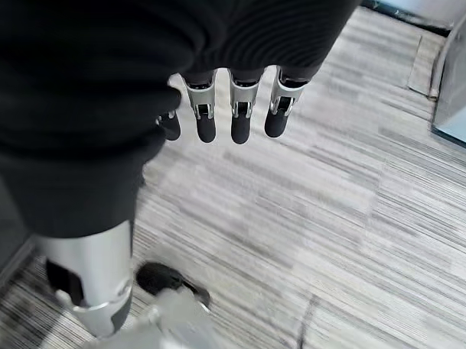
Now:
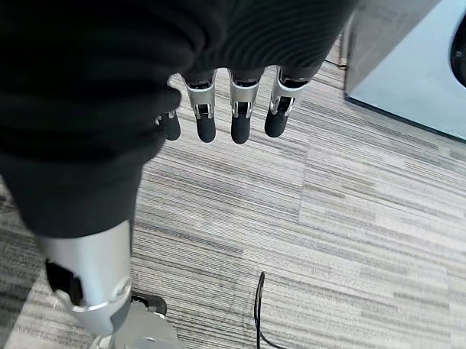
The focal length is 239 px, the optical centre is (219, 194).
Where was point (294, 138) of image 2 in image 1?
[366, 164]
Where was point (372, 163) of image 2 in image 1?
[456, 205]
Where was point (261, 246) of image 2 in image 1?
[313, 266]
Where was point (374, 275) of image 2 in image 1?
[438, 328]
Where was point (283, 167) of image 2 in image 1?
[350, 192]
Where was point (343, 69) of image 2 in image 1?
[433, 101]
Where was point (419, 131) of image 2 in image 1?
out of view
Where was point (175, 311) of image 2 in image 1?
[218, 307]
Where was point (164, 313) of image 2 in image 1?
[207, 304]
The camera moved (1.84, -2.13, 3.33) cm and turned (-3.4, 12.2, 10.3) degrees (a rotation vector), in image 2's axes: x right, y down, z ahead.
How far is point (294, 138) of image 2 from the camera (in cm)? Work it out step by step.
Same point in image 1: (366, 164)
Lens distortion: small
Without the rotation = (366, 164) rotated by (3.4, -12.2, -10.3) degrees = (297, 134)
Shift in y = 134 - 138 = -4 px, too small to triangulate
Depth by eye ≈ 72.2 cm
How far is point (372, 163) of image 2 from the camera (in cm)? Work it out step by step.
Same point in image 1: (456, 205)
Lens distortion: small
Without the rotation = (456, 205) rotated by (3.4, -12.2, -10.3) degrees = (370, 158)
Shift in y = 158 - 163 = -5 px, too small to triangulate
Depth by eye ≈ 73.1 cm
